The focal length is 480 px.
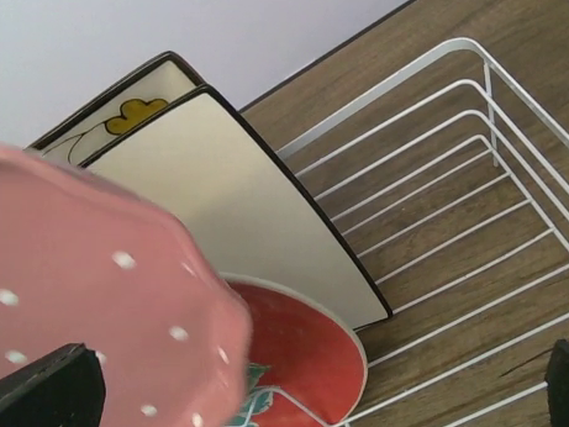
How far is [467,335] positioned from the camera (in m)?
0.348

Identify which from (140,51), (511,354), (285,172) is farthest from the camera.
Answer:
(140,51)

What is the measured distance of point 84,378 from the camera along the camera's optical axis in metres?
0.093

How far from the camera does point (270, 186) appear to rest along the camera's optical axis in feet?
0.988

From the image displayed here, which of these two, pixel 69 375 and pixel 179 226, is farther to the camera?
pixel 179 226

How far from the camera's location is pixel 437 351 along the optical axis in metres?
0.353

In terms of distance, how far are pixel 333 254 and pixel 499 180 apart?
0.171 m

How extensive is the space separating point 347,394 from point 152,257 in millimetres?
196

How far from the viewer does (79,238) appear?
0.175m

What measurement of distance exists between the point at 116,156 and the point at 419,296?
9.83 inches

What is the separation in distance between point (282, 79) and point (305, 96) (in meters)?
0.098

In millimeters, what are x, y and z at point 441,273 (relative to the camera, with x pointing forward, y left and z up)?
(384, -127, -48)

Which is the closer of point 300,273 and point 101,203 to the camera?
point 101,203

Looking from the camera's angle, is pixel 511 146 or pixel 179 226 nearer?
pixel 179 226

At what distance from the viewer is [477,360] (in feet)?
1.090

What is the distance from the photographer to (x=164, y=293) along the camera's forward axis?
0.642 feet

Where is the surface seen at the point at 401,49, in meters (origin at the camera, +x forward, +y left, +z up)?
(0.558, -0.139, 0.194)

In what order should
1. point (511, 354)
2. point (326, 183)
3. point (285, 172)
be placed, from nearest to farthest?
point (285, 172)
point (511, 354)
point (326, 183)

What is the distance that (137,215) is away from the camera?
0.553 feet

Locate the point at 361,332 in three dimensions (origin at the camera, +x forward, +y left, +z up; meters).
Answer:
(0.395, -0.063, -0.098)

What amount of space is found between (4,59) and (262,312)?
1.746 ft

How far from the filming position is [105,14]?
1.913ft

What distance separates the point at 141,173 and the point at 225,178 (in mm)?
50
